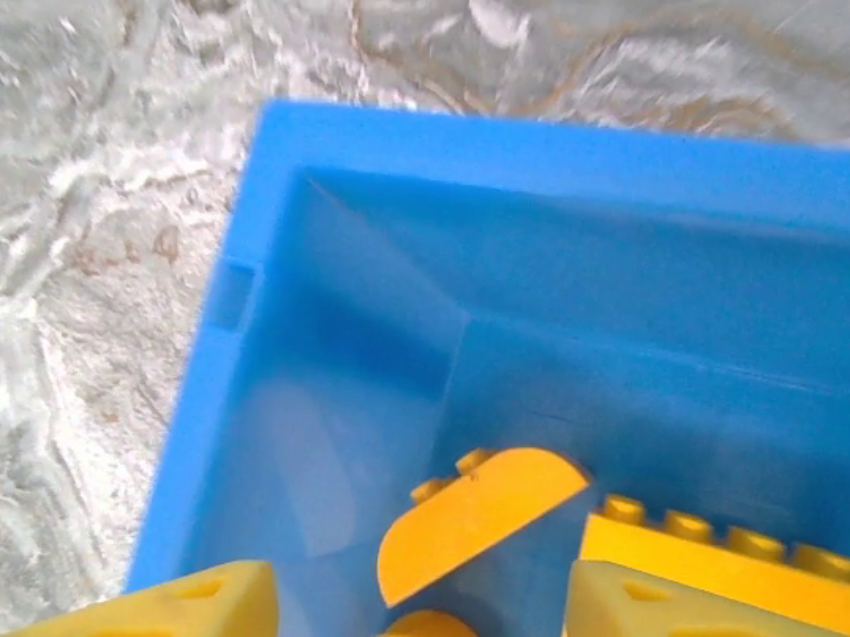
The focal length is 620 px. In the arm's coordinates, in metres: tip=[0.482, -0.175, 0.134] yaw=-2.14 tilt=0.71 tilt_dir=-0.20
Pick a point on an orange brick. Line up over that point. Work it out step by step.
Orange brick: at (729, 560)
Spot straight below the gripper: (519, 543)
Offset right in the image ≈ 0.052 m
Offset up in the image ≈ 0.000 m
Image right, in the arm's axes = (cos(yaw), sin(yaw)) = (cos(-2.14), sin(-2.14)) = (-0.539, -0.842)
Image up, in the arm's axes = (-sin(yaw), cos(yaw)) = (0.842, -0.539)
Move = offset right · image right + offset up · image up = 0.052 · (-0.539, -0.842) + 0.000 · (0.842, -0.539) = (-0.028, -0.044) m
Target = tip + move = (0.482, -0.175) + (-0.028, -0.044) = (0.454, -0.219) m
Length of the move = √((-0.028)² + (-0.044)²) = 0.052 m
Lined up already (within 0.02 m)? 0.052 ≥ 0.02, so no
